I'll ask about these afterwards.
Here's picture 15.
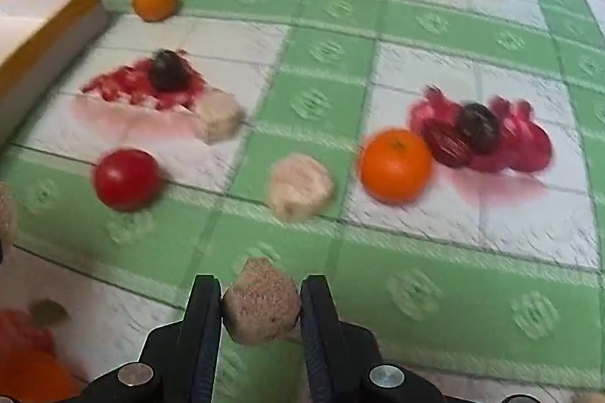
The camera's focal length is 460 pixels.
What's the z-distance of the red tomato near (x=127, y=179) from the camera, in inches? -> 8.0
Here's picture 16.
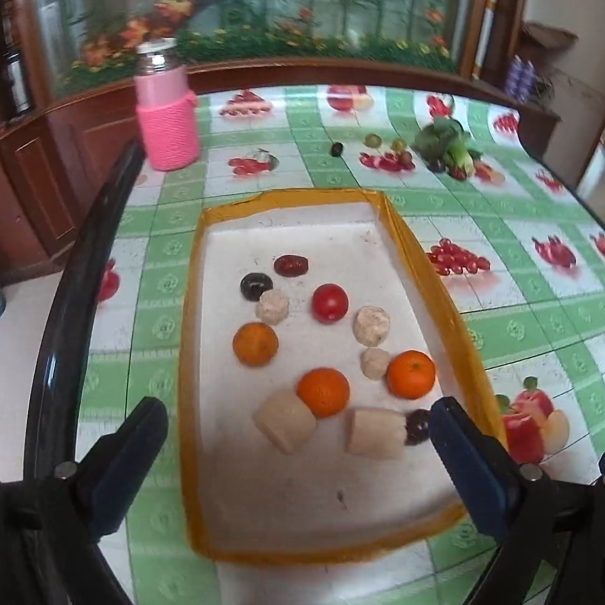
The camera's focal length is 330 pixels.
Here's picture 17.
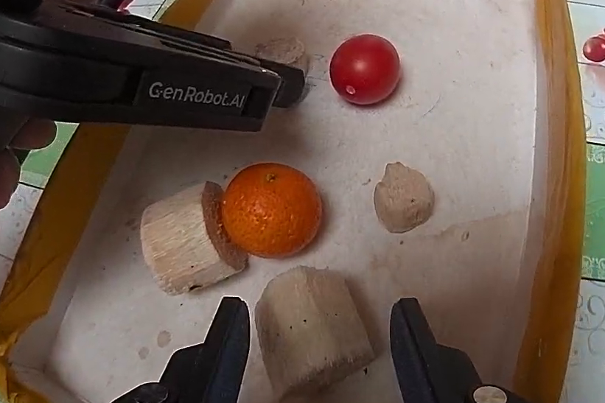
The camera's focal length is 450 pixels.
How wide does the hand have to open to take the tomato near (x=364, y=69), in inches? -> 1.2
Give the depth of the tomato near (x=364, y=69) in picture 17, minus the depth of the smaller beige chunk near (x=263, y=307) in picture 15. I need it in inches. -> 2.5
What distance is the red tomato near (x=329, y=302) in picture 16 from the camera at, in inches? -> 10.0
